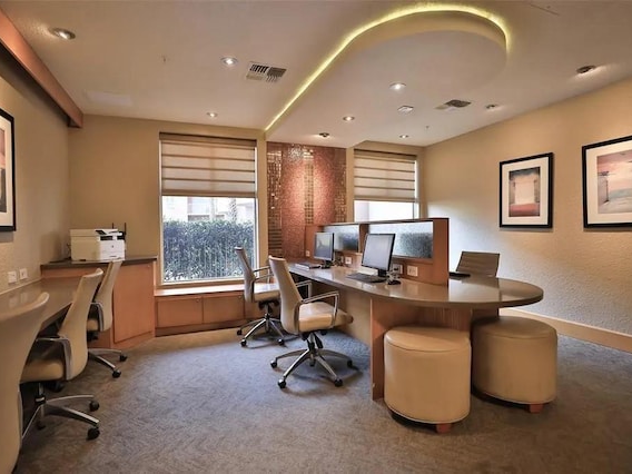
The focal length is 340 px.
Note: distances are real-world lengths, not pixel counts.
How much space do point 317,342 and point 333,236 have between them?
1383 mm

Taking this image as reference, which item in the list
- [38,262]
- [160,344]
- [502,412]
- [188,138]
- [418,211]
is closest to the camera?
[502,412]

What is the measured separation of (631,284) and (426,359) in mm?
2900

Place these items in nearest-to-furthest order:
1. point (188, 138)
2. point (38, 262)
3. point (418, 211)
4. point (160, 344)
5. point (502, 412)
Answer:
point (502, 412) < point (38, 262) < point (160, 344) < point (188, 138) < point (418, 211)

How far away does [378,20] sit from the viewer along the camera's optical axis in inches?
96.5

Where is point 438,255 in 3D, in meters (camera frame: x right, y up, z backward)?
(0.96, -0.14, -2.64)

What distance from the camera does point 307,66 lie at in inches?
124

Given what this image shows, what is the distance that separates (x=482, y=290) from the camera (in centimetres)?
240

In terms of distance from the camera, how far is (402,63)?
8.94ft

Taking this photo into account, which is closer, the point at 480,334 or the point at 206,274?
the point at 480,334

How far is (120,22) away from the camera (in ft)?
8.10

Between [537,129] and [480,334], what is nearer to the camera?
[480,334]

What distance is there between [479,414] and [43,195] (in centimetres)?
436

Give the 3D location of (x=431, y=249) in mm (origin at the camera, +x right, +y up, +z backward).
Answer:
(921, -103, -2698)

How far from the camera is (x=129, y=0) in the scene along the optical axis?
2.23m

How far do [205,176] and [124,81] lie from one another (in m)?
1.67

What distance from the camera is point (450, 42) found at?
2.43m

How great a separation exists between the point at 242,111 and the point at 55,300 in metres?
2.98

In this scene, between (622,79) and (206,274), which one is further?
(206,274)

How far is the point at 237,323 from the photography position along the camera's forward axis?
4515mm

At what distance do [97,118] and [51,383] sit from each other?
11.6 ft

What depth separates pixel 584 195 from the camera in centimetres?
380

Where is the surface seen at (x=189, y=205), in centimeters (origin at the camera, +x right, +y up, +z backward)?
(-182, 45, -487)
